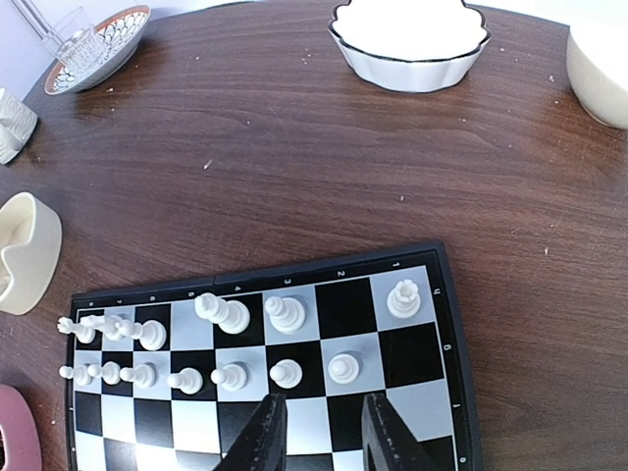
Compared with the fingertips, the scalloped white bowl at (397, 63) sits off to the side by 56 mm to the right.
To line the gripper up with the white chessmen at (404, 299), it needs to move 39 mm to the right.
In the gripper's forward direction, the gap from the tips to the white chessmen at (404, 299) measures 67 mm.
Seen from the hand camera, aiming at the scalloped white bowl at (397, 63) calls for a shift up.
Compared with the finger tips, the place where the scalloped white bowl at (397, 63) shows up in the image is higher.
